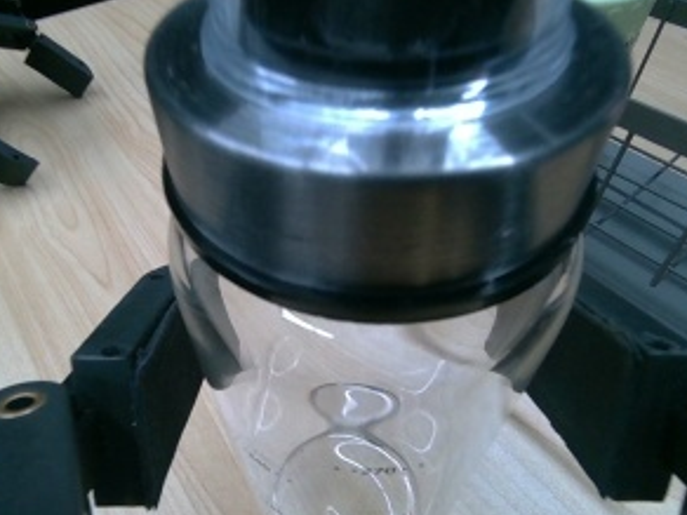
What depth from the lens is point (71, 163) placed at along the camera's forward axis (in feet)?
0.968

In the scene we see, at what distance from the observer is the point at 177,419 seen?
8.0 centimetres

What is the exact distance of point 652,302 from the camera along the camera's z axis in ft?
0.734

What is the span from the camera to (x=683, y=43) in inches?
16.13

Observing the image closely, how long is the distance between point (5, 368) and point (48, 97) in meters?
0.217

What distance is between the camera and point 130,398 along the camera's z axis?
66 mm

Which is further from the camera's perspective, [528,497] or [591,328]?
[528,497]

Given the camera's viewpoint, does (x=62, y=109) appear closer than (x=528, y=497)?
No

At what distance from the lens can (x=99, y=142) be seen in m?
0.309

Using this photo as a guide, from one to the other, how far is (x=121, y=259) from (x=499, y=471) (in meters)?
0.193

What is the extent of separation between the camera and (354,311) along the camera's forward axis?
0.184 feet

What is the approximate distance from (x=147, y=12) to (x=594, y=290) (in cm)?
45.8

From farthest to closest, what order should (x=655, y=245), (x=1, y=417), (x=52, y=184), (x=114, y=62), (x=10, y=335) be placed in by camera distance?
1. (x=114, y=62)
2. (x=52, y=184)
3. (x=655, y=245)
4. (x=10, y=335)
5. (x=1, y=417)

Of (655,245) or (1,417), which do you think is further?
(655,245)

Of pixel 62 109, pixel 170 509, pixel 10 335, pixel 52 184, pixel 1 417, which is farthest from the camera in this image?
pixel 62 109

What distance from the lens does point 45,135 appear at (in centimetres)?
31.3

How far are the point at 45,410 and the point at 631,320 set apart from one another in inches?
3.16

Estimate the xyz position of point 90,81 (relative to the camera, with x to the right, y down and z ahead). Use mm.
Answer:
(-171, -119, 333)

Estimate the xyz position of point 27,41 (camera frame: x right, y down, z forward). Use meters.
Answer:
(-0.205, -0.140, 0.315)

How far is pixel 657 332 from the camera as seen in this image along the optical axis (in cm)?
7.4

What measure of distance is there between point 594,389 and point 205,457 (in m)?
0.149

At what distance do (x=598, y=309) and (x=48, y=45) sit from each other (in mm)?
359

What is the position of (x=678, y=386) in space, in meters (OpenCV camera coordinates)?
(0.045, 0.017, 0.071)
